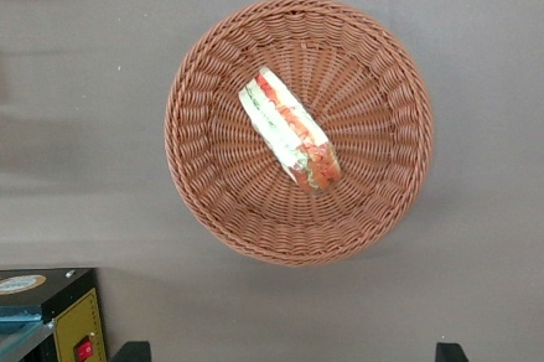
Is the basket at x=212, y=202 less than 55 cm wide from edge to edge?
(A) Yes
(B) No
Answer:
(A) Yes
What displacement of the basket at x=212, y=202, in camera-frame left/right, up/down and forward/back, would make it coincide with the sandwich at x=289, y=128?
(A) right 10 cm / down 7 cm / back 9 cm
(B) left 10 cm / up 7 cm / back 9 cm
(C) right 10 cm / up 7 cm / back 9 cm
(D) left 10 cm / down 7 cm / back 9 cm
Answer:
(C) right 10 cm / up 7 cm / back 9 cm
